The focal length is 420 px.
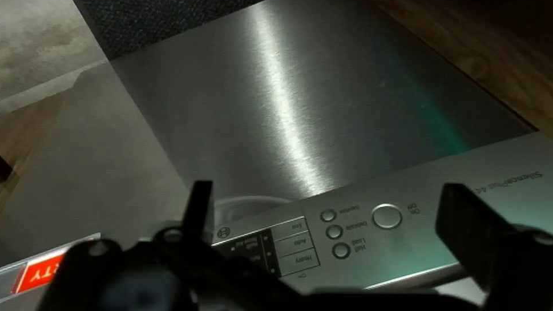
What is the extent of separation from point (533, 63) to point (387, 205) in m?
0.26

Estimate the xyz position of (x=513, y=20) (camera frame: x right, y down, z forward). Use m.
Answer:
(0.291, -0.167, 0.540)

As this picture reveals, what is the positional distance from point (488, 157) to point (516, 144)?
0.085 feet

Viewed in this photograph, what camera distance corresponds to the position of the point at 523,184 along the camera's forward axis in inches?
12.63

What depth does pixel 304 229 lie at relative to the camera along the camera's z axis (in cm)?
33.5

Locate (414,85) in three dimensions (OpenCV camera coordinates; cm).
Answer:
(14.9, -7.6, 46.9)

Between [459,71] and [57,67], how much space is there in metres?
0.89

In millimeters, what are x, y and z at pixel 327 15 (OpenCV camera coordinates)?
(84, -233, 703)

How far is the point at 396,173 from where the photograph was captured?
35.5 centimetres

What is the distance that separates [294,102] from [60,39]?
70.6 cm

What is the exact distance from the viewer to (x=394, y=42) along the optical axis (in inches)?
22.02

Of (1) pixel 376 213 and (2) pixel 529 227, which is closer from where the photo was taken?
(2) pixel 529 227

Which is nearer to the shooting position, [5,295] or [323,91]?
[5,295]

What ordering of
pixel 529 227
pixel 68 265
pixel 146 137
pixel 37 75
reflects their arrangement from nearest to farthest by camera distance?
pixel 68 265, pixel 529 227, pixel 146 137, pixel 37 75

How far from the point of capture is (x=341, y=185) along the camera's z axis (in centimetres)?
38.2

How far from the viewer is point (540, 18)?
526mm

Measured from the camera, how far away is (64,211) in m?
0.48

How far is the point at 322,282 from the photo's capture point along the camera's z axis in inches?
11.84

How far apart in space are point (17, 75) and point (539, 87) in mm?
1044

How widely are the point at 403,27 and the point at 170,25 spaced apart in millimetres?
570

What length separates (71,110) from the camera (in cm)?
73.0

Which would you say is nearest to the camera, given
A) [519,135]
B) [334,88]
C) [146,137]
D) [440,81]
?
[519,135]

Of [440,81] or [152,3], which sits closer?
[440,81]
